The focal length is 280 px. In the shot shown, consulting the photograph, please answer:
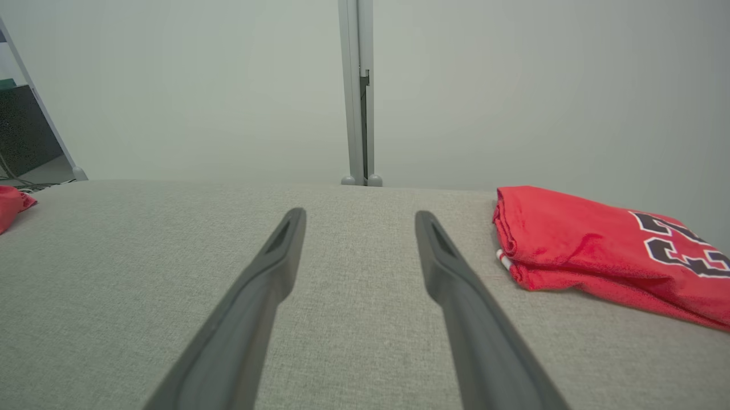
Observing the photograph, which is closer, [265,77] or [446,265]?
[446,265]

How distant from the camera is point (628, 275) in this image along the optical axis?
0.218 m

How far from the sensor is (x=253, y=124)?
2.275 feet

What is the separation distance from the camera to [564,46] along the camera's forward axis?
50.8 centimetres

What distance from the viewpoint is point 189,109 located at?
2.322 ft

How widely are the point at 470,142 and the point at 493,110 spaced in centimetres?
8.2

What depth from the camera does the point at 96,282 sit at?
0.258 metres

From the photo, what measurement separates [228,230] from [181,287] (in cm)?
8.6

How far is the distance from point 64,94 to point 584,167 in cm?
138.8

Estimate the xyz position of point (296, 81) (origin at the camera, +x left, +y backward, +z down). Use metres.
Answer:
(0.148, -0.621, -0.272)

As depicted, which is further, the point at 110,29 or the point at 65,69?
the point at 65,69

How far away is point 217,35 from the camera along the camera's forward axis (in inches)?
23.69

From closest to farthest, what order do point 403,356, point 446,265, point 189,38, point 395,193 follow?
point 446,265, point 403,356, point 395,193, point 189,38

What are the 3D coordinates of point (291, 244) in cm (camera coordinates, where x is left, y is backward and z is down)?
(2.2, -8.7, 1.3)

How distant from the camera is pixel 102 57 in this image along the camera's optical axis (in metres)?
0.677

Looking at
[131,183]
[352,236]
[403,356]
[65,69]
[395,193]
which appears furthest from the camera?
[65,69]

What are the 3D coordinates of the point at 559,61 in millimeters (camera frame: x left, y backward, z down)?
(-380, -521, -274)

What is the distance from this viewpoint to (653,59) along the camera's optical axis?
485mm

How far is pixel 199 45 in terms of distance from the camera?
62.0 centimetres

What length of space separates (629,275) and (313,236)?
0.946ft

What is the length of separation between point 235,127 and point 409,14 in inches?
19.05

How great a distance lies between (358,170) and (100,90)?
0.738 meters

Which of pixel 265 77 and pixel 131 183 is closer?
pixel 131 183
